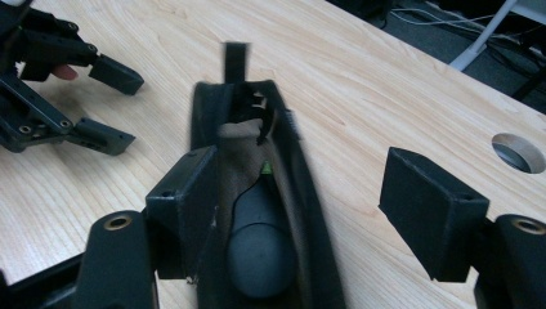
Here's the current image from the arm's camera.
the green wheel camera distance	Not in the image.
